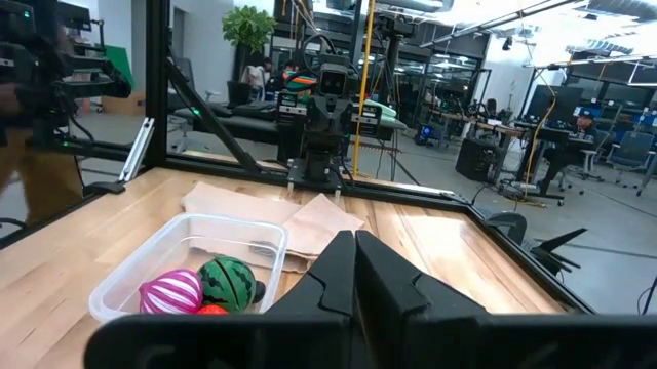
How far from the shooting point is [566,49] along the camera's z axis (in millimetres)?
4726

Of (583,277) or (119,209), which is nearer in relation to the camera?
(119,209)

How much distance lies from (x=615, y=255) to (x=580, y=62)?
10.322 feet

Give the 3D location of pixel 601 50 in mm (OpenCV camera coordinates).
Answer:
(3875, -1941, 4668)

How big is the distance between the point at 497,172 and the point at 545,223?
112.6 cm

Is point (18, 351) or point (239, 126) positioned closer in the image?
point (18, 351)

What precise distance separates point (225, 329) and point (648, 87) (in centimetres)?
674.3

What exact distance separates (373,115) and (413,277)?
1.063m

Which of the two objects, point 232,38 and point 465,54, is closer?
point 232,38

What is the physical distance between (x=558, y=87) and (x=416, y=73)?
72.97 inches

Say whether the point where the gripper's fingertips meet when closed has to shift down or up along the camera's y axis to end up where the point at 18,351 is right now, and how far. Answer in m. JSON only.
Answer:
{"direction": "down", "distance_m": 0.117}

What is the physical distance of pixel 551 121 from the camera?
416.4 cm

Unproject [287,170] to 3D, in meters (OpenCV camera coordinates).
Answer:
(-0.100, -0.043, 0.844)

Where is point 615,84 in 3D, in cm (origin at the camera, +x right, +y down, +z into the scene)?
(419.7, -150.4, 480.4)

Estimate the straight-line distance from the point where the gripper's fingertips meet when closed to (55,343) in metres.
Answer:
0.325

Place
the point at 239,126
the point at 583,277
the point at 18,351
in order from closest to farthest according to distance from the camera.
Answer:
1. the point at 18,351
2. the point at 239,126
3. the point at 583,277

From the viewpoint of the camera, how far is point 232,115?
1.252 metres

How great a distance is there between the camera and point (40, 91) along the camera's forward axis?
2.186 ft

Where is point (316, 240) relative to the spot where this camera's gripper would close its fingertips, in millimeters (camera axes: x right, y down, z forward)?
(-27, 63, 408)

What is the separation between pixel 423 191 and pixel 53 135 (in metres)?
0.860

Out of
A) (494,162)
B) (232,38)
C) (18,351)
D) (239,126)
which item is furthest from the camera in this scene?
(494,162)

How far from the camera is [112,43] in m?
4.150

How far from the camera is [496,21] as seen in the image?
15.460ft

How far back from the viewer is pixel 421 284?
0.069m

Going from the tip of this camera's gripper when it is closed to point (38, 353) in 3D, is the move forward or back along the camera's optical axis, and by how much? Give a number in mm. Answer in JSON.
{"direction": "forward", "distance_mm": 166}

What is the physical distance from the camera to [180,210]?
55.8 centimetres

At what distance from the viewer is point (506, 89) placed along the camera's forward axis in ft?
16.275
